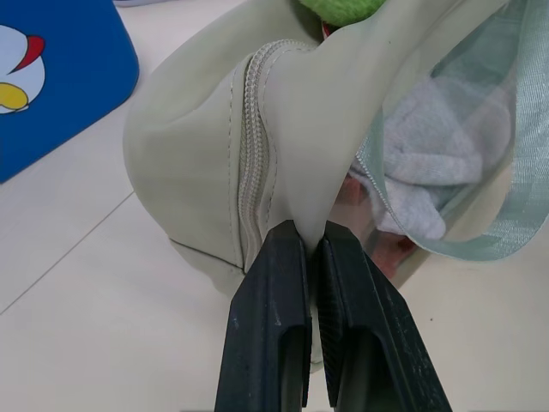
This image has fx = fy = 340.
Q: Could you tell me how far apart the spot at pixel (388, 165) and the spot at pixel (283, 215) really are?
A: 10.5 cm
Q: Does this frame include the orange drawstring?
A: nope
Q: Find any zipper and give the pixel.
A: (254, 172)
